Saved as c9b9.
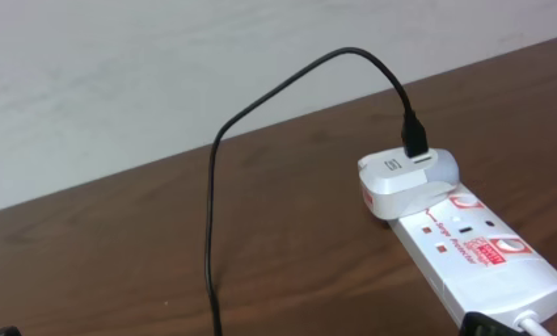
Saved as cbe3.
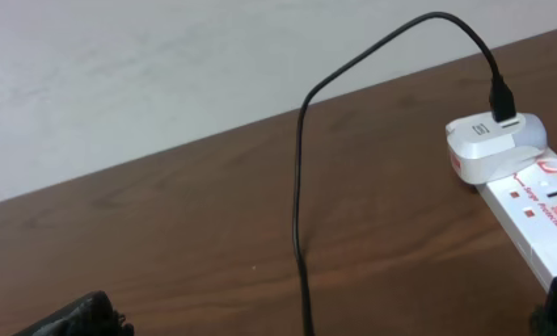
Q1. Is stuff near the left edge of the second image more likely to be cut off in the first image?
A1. yes

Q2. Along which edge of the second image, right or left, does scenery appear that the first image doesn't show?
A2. left

